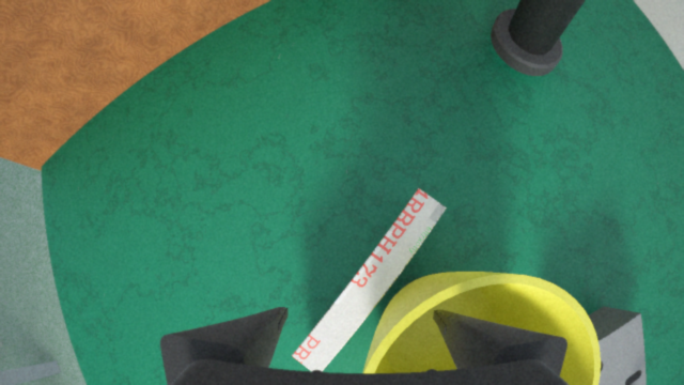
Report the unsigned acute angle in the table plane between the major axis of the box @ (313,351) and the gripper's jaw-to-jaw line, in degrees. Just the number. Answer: 55
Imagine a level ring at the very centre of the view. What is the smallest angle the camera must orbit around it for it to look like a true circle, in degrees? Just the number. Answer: 13
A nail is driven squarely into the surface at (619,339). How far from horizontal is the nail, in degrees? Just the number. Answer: 90
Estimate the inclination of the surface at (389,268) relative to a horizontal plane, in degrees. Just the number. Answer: 0
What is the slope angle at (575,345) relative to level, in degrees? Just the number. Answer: 89
